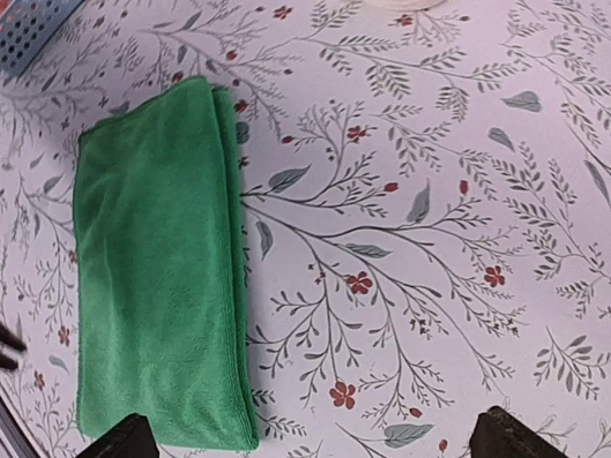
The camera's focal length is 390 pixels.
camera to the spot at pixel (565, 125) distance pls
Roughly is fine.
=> 243 millimeters
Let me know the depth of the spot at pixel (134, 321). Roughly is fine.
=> 272 millimeters
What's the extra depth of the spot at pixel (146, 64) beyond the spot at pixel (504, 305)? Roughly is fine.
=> 108 millimeters
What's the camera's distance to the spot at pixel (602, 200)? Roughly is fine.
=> 227 millimeters
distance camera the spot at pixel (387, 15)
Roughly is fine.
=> 292 millimeters
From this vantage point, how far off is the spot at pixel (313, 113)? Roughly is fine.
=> 288 millimeters
